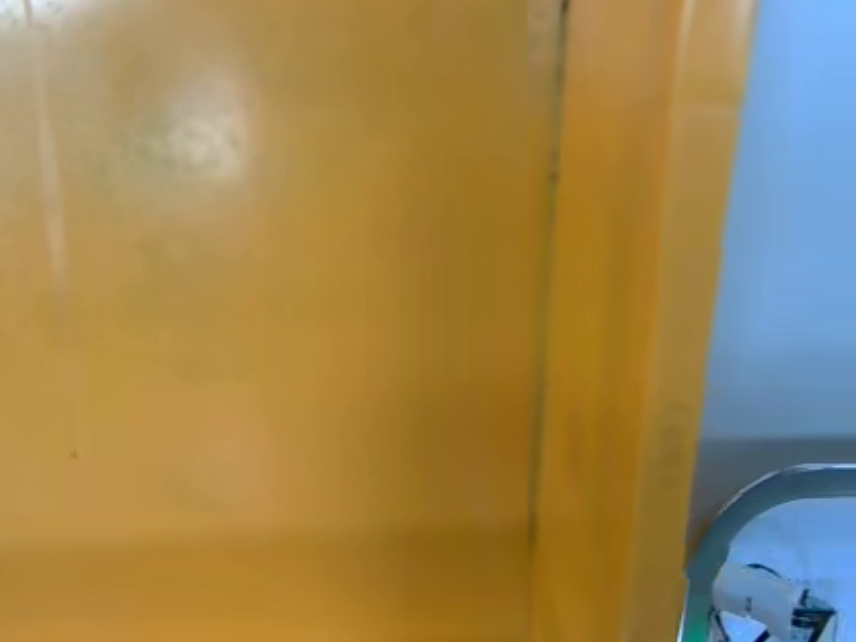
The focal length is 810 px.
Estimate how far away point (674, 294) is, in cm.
19.1
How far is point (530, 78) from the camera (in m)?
0.239
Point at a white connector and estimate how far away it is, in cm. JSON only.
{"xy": [789, 612], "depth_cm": 29.6}
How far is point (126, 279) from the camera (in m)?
0.250
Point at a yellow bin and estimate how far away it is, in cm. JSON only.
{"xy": [313, 224], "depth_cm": 24.8}
